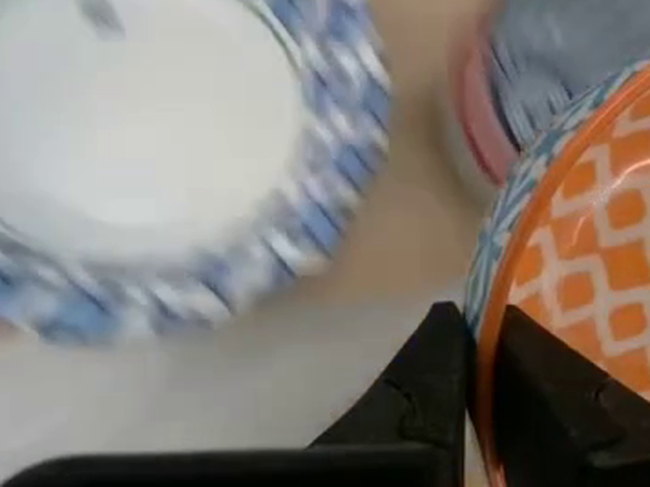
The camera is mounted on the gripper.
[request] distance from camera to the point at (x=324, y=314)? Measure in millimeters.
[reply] 283 mm
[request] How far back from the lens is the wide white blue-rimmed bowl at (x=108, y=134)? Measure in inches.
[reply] 9.6 in
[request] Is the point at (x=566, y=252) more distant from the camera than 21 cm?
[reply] no
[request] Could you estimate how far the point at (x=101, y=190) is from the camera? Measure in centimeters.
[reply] 23.8 cm
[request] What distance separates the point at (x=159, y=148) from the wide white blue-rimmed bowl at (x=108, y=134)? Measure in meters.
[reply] 0.019 m
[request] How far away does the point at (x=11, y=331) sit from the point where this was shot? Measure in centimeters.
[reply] 25.9 cm
